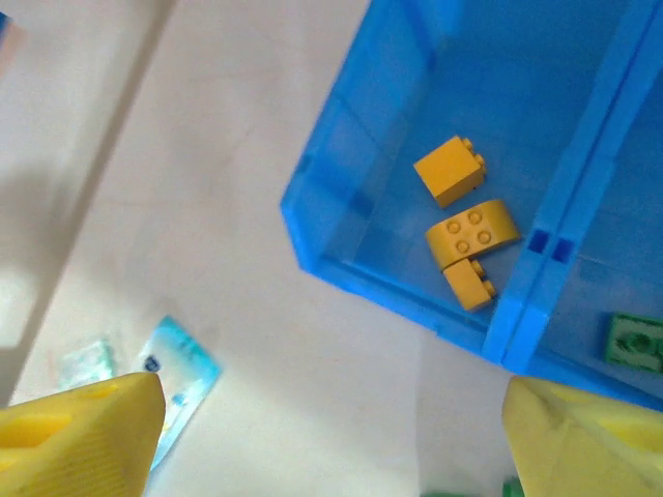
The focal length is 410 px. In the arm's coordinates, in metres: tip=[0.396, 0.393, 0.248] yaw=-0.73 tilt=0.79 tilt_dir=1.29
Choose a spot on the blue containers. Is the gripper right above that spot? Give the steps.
Blue containers: at (342, 176)
Going straight down, the gripper lands at: (458, 359)
Offset right in the image ≈ -0.063 m
Offset up in the image ≈ 0.127 m
Image right, in the arm's axes = (cos(yaw), sin(yaw)) = (cos(-0.73), sin(-0.73)) = (0.745, -0.667)
Image up, in the arm's axes = (-sin(yaw), cos(yaw)) = (0.667, 0.745)
Move = offset right · image right + offset up · image up = -0.063 · (0.745, -0.667) + 0.127 · (0.667, 0.745) = (0.038, 0.137) m
New position = tip + move = (0.396, 0.393) + (0.038, 0.137) = (0.434, 0.530) m
Distance to move = √(0.038² + 0.137²) = 0.142 m
Lined up (within 0.02 m)? 0.142 ≥ 0.02, so no
